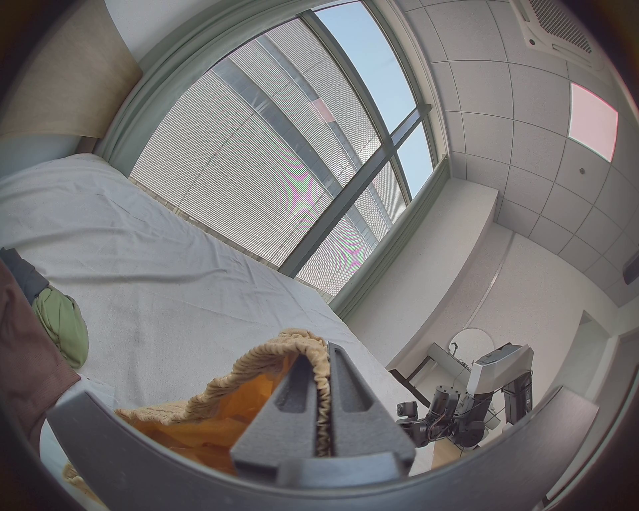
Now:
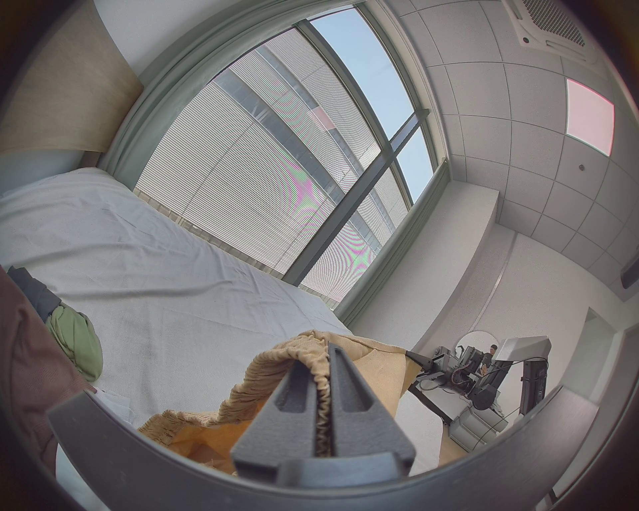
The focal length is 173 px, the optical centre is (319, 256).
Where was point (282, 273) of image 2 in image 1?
[277, 266]
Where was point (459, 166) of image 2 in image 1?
[459, 163]
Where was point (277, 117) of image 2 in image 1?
[276, 109]
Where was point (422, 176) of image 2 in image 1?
[421, 172]
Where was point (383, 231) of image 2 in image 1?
[381, 227]
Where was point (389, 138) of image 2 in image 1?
[390, 132]
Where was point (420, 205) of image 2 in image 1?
[419, 201]
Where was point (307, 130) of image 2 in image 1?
[306, 122]
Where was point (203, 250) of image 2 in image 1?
[198, 239]
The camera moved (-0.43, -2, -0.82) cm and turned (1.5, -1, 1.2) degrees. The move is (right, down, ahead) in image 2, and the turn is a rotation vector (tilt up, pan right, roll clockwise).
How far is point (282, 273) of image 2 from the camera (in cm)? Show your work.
In image 1: (277, 266)
Lens distortion: small
With the camera's turn undone = (277, 266) rotated by (-1.5, 1, -1.2) degrees = (280, 271)
Parallax in x = 280 − 282 = -2 px, too small to triangulate
Depth by eye ≈ 153.7 cm
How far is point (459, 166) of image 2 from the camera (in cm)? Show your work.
In image 1: (459, 163)
Lens distortion: too large to triangulate
Depth by eye ≈ 191.6 cm
